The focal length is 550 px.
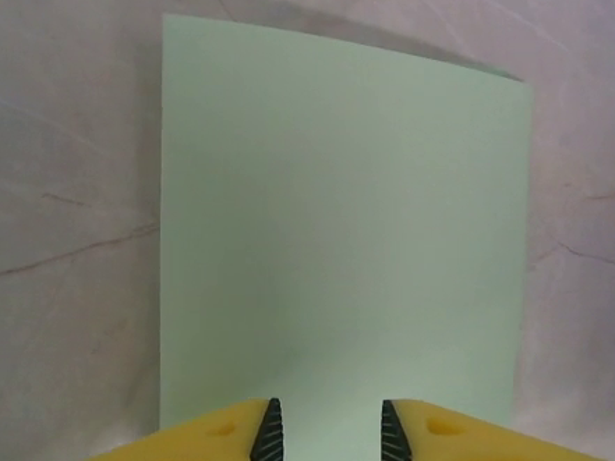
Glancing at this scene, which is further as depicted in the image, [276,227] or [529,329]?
[529,329]

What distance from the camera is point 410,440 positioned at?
7.4cm

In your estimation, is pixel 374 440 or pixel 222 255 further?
pixel 374 440

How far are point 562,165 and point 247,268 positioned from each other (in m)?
0.098

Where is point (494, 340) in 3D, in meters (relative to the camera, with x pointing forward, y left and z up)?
(0.146, -0.050, -0.030)

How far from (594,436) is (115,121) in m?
0.172

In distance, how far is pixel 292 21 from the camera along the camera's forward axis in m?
0.110

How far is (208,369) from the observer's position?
0.357 feet

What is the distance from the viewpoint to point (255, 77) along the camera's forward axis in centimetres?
10.7

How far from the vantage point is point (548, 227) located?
153 mm

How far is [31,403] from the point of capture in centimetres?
9.6

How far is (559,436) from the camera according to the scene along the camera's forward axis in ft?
0.545

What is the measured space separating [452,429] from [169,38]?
0.266ft

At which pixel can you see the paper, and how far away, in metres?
(342, 219), 0.118 metres

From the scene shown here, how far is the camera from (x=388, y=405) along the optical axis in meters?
0.089

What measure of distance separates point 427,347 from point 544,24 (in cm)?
9.1

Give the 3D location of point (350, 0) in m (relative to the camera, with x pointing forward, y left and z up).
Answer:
(0.115, -0.009, 0.049)
